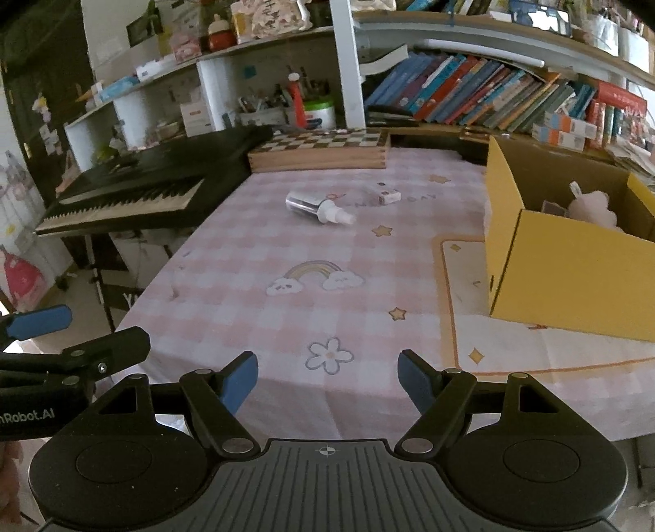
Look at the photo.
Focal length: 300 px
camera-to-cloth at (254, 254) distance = 38 cm.
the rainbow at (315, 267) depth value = 35 cm.
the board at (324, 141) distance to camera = 58 cm.
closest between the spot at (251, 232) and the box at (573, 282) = The box at (573, 282).
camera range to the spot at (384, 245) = 36 cm.
